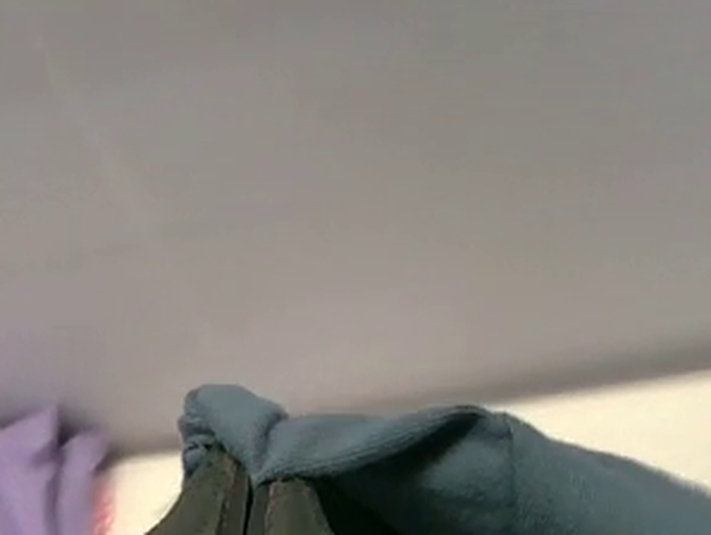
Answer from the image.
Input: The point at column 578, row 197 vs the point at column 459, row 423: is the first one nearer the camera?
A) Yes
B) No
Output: B
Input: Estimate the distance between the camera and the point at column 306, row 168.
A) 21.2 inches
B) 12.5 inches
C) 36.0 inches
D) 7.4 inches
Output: A
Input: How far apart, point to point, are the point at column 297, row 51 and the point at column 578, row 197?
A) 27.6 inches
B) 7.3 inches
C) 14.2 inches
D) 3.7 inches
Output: B
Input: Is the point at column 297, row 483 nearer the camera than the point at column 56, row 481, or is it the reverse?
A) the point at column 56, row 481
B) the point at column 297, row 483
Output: B
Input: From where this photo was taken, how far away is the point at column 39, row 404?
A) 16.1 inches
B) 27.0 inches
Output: B
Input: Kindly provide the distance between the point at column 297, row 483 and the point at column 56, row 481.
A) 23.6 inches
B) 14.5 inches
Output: A
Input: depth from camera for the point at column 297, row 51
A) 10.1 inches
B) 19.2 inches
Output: B
